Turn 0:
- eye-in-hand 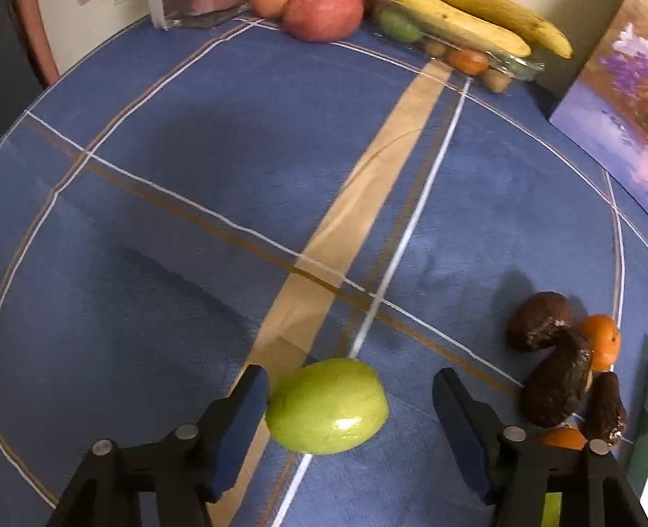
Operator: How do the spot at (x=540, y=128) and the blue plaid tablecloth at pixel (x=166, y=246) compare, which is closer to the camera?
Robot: The blue plaid tablecloth at pixel (x=166, y=246).
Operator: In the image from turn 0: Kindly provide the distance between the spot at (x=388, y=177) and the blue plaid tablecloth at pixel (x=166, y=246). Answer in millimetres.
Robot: 137 mm.
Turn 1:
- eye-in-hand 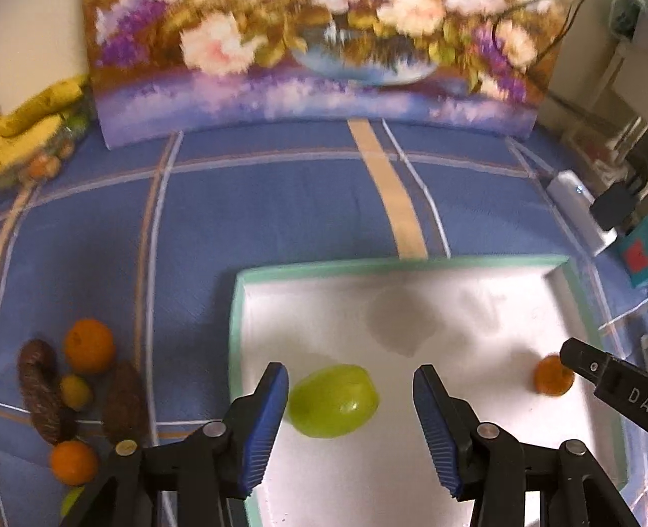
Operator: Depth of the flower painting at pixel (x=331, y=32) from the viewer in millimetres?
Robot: 257 mm.
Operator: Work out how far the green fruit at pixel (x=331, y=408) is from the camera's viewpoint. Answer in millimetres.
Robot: 134 mm.
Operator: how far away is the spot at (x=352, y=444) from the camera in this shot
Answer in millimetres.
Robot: 164 mm.
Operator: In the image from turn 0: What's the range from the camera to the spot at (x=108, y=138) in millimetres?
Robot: 185 mm.
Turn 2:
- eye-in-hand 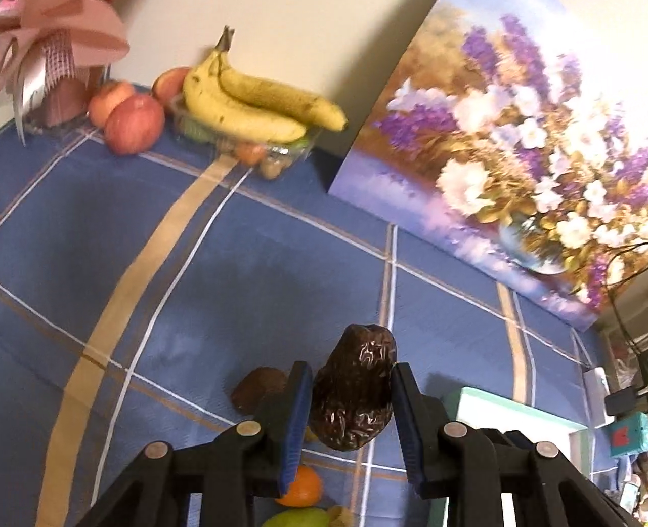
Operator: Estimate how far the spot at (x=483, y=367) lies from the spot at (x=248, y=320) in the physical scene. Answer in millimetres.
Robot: 265 mm.
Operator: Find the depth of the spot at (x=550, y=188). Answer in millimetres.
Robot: 331 mm.
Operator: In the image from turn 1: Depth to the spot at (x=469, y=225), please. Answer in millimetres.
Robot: 264 mm.
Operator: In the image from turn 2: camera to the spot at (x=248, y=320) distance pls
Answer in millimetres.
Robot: 250 mm.
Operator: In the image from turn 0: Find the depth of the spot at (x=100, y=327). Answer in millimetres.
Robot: 135 mm.
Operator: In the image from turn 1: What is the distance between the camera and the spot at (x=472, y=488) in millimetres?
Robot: 53 mm.
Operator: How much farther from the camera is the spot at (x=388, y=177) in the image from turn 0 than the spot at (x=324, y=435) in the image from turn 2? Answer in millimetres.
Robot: 74 mm.
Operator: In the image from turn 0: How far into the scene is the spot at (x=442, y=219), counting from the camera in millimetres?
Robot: 178 mm.
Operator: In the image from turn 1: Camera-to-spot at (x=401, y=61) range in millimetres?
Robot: 289 mm.
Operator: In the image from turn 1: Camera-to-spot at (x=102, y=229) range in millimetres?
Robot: 227 mm.
